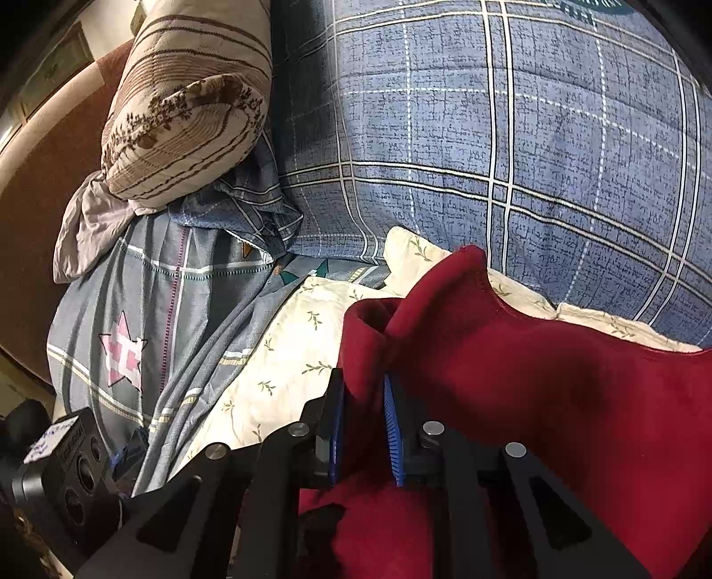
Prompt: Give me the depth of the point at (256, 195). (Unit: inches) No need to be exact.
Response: It's roughly 12 inches from the lens.

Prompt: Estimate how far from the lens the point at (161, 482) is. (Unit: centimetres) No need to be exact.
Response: 18 centimetres.

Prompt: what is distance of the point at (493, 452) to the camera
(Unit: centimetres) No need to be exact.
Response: The depth is 7 centimetres.

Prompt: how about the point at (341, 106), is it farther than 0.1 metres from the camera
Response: yes

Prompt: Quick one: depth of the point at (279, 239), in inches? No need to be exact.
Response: It's about 14 inches away.

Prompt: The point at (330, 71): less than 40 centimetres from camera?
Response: yes

